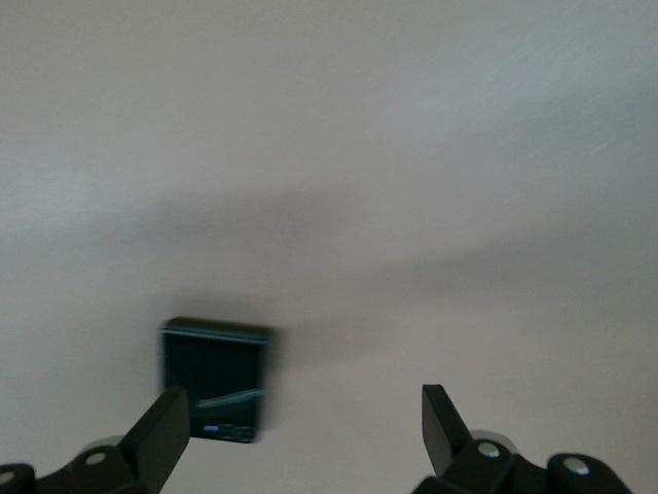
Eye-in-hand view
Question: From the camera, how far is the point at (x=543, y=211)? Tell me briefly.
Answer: 249 millimetres or so.

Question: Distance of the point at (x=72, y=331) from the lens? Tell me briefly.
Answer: 278 millimetres from the camera.

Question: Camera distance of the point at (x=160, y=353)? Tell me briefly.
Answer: Looks like 262 millimetres.

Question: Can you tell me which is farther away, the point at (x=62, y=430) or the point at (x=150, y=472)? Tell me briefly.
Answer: Probably the point at (x=62, y=430).

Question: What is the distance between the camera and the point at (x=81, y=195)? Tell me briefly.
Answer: The point at (x=81, y=195) sits about 257 millimetres away.

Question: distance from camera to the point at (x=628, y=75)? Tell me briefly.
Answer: Looks like 231 millimetres.

